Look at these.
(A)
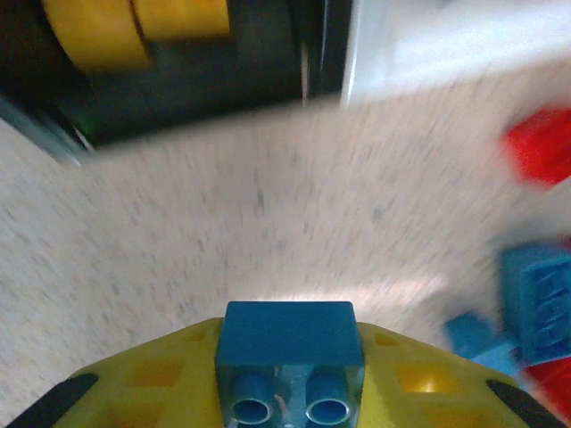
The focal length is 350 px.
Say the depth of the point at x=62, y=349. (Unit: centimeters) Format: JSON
{"estimate_cm": 19.8}
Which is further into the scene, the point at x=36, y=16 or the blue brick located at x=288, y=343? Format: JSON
{"estimate": "point at x=36, y=16"}
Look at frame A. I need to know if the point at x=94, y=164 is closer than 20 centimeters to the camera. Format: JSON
{"estimate": true}
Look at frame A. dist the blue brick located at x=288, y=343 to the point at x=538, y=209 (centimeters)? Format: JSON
{"estimate_cm": 18.9}
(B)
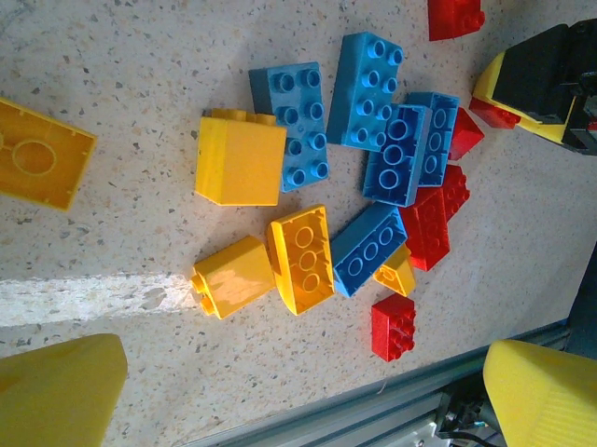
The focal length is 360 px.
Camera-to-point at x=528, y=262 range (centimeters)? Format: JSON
{"estimate_cm": 47.2}
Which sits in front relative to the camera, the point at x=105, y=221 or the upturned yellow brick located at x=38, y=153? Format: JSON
{"estimate": "upturned yellow brick located at x=38, y=153"}
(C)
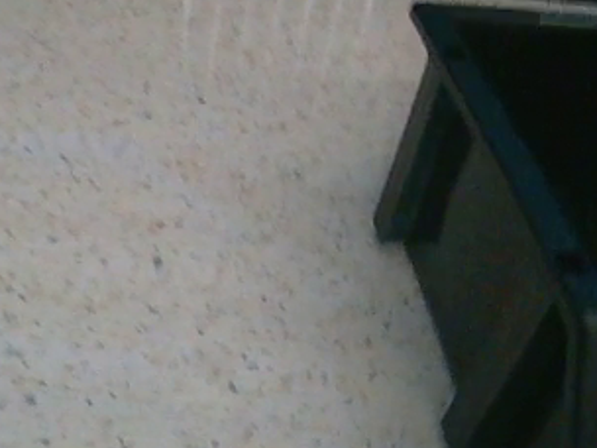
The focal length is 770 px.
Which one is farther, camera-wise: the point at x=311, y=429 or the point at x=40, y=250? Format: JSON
{"estimate": "point at x=40, y=250"}
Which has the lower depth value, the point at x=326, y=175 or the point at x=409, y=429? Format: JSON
{"estimate": "point at x=409, y=429"}
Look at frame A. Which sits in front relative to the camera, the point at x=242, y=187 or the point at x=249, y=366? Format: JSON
{"estimate": "point at x=249, y=366"}
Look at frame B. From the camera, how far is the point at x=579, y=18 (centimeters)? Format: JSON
{"estimate_cm": 37.2}
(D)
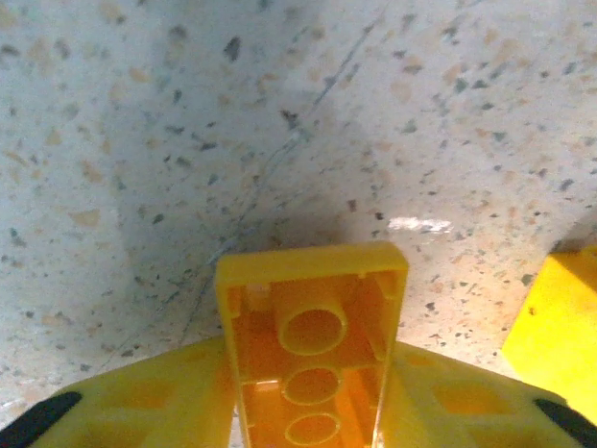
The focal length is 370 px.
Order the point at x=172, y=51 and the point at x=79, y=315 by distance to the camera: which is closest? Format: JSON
{"estimate": "point at x=172, y=51"}
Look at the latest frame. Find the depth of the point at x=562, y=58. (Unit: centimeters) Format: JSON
{"estimate_cm": 7.1}
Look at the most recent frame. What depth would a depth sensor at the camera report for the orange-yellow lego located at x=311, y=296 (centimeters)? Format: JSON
{"estimate_cm": 6.8}
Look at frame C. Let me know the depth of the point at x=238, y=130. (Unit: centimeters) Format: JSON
{"estimate_cm": 33.2}
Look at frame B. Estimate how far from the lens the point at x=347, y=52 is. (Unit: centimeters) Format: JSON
{"estimate_cm": 21.1}
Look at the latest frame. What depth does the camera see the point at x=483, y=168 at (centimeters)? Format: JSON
{"estimate_cm": 8.1}
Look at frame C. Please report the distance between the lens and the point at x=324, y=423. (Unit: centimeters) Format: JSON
{"estimate_cm": 22.6}
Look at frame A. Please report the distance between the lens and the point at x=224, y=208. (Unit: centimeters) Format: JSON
{"estimate_cm": 18.3}
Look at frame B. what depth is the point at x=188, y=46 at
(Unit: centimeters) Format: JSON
{"estimate_cm": 16.7}
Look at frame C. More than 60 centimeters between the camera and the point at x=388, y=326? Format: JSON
{"estimate": false}
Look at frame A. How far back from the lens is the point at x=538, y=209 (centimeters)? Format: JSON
{"estimate_cm": 19.6}
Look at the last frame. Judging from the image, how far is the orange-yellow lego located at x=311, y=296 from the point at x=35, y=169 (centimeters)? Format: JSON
{"estimate_cm": 5.5}
